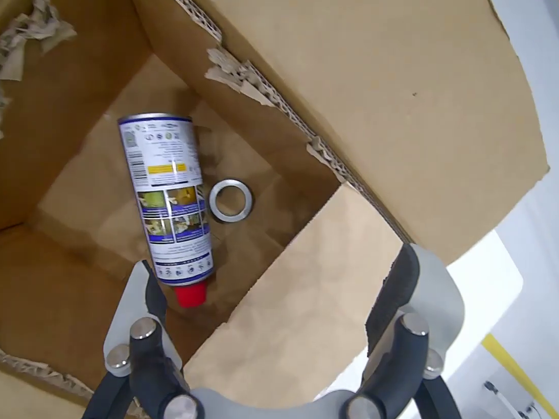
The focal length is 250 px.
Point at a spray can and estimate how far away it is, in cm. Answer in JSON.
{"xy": [169, 201], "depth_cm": 22.8}
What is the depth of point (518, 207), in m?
1.355
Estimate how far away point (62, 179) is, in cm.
24.5
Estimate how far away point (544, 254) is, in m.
1.570
